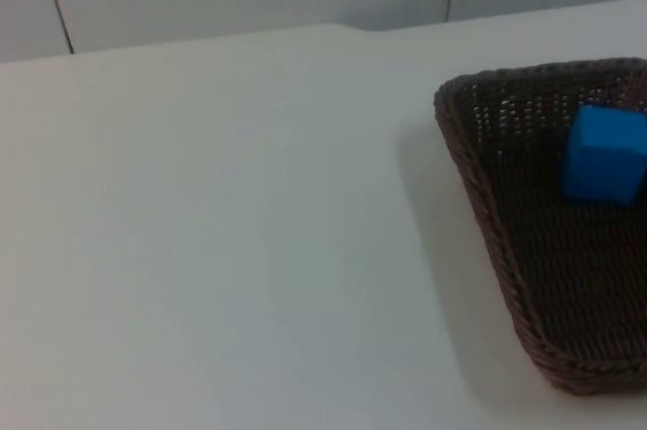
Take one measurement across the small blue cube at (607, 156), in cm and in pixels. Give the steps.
Physical size ≈ 6.8 cm
Edge pixels: (602, 200), (613, 108)
Apparent size = √((613 − 602)² + (200 − 108)²) = 93 px
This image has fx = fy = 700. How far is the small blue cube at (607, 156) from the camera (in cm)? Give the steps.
Distance = focal length × physical size / apparent size = 700 × 6.8 / 93 = 51.2 cm
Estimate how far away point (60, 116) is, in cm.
64.7
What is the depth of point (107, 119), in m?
0.644
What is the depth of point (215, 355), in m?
0.472
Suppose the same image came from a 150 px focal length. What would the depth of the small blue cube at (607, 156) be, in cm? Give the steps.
Distance = focal length × physical size / apparent size = 150 × 6.8 / 93 = 11.0 cm
